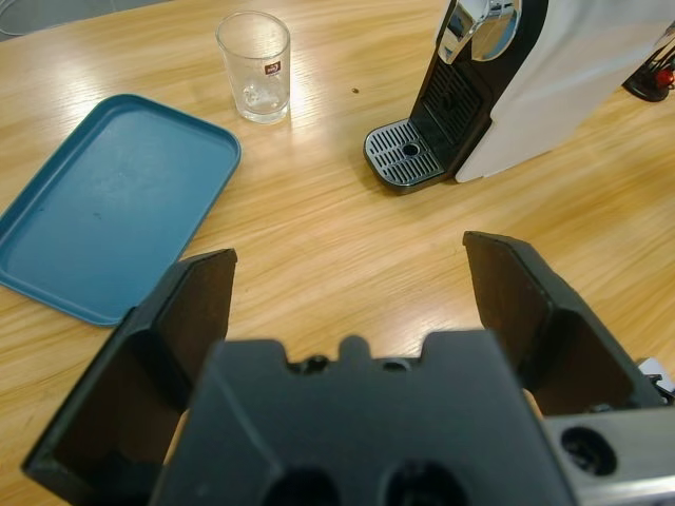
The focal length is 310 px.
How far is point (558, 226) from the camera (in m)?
0.387
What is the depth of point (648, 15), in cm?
23.9
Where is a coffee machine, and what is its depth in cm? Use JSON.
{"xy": [506, 74], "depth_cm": 24.5}
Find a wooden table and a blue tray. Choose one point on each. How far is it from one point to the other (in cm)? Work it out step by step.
Wooden table: pixel (316, 242), depth ≈ 33.6 cm
Blue tray: pixel (105, 206), depth ≈ 31.6 cm
Offset in the image plane ≈ 21.5 cm
Depth offset = 33.6 − 31.6 = 2.0 cm
Distance = √(offset in the image plane² + depth offset²) = √(21.5² + 2.0²) = 21.6 cm
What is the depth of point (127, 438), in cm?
6.7
